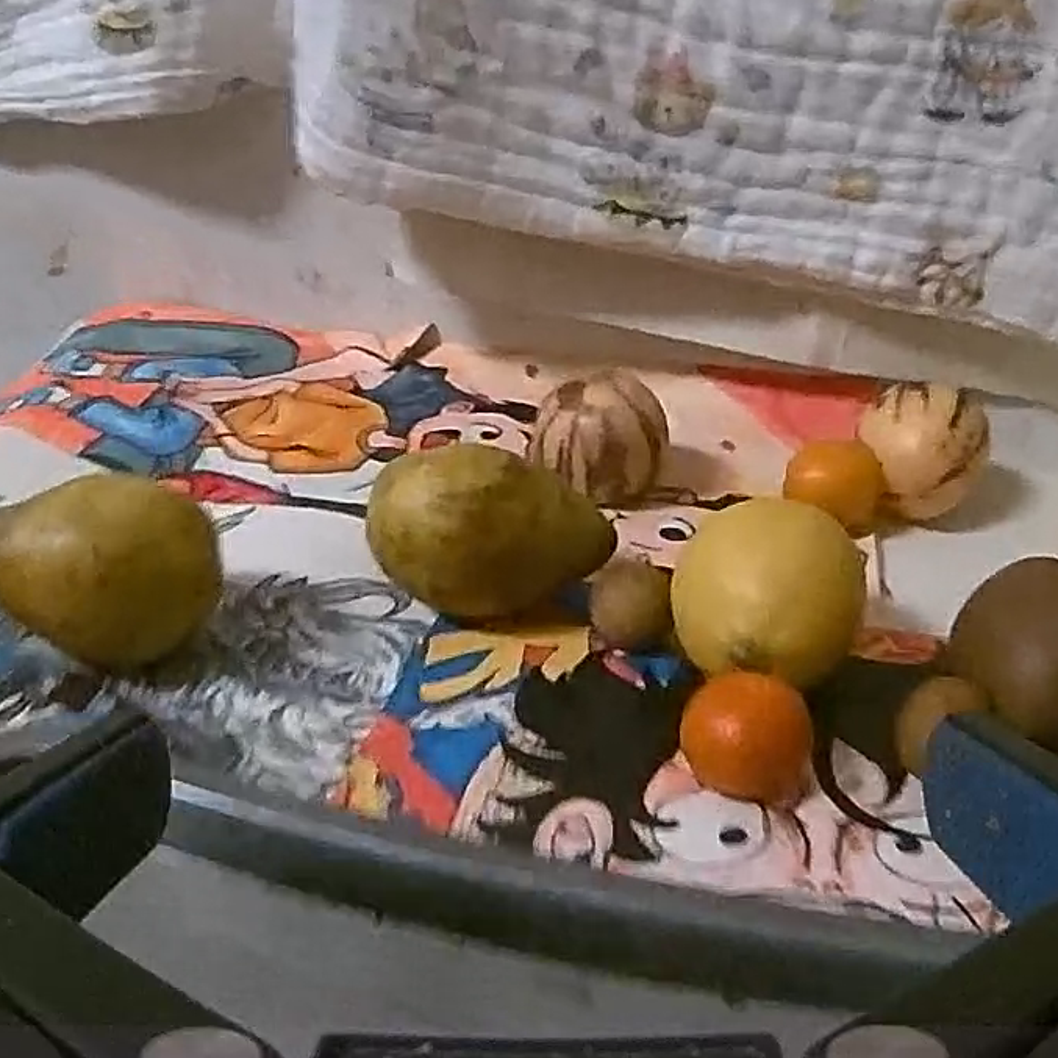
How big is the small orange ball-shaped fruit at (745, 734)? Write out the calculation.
Physical size ≈ 3.4 cm
Edges: (682, 722), (811, 748)
Apparent size = √((811 − 682)² + (748 − 722)²) = 132 px
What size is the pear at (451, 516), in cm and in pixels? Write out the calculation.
Physical size ≈ 6.4 cm
Edges: (379, 473), (563, 583)
Apparent size = √((563 − 379)² + (583 − 473)²) = 214 px
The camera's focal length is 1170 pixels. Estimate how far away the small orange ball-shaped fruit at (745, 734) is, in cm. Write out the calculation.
Depth = focal length × physical size ÷ apparent size = 1170 × 3.4 ÷ 132 = 30.1 cm
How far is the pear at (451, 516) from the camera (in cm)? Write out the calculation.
Depth = focal length × physical size ÷ apparent size = 1170 × 6.4 ÷ 214 = 35.0 cm
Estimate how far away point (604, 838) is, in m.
0.277
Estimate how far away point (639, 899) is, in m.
0.241
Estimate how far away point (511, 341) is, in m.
0.523
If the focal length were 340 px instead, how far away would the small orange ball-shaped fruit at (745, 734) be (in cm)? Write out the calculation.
Depth = focal length × physical size ÷ apparent size = 340 × 3.4 ÷ 132 = 8.8 cm
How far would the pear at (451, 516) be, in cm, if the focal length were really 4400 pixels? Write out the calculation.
Depth = focal length × physical size ÷ apparent size = 4400 × 6.4 ÷ 214 = 131.6 cm
